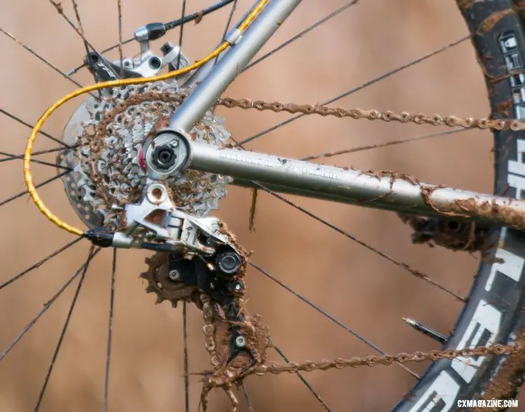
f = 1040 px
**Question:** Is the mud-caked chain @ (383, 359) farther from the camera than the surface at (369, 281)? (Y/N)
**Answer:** N

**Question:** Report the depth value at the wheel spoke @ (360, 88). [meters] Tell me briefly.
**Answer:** The camera depth at the wheel spoke @ (360, 88) is 0.888 m.

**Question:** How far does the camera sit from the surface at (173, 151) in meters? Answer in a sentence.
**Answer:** From the lens, the surface at (173, 151) is about 0.776 m away.

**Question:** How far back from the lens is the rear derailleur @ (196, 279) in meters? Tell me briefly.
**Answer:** The rear derailleur @ (196, 279) sits 0.809 m from the camera.

